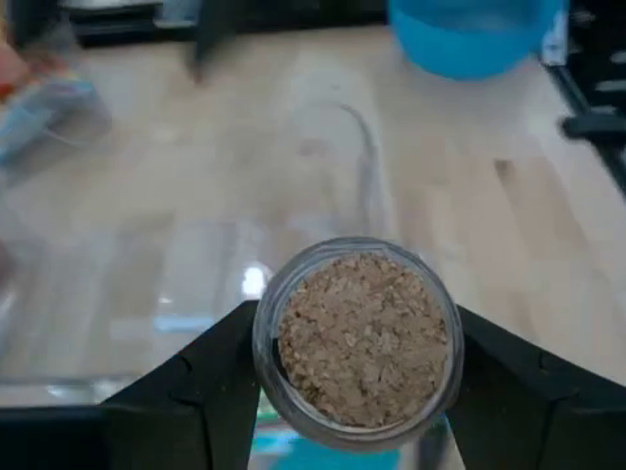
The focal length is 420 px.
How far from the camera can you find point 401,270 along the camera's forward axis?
0.08 metres

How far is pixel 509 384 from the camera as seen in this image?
0.07 m

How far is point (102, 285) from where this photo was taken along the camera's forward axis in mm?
324

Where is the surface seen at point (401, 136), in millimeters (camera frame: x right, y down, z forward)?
(83, -93, 403)

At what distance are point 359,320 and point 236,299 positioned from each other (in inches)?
9.75

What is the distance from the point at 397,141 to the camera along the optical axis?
15.75 inches

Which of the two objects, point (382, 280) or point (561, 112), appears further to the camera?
point (561, 112)

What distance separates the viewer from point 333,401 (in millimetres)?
69

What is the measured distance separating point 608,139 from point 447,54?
165mm

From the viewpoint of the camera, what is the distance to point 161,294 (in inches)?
12.45

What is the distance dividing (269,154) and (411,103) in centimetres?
15.5

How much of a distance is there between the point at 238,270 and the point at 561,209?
0.859 ft

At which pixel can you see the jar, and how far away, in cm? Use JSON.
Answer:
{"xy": [356, 342], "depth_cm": 7.2}

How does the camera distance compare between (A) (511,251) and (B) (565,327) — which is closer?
(B) (565,327)

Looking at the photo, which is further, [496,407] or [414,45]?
[414,45]

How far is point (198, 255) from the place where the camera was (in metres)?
0.34

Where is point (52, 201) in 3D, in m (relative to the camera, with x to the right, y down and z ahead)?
(-0.239, -0.030, 0.379)

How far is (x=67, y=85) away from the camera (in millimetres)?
416
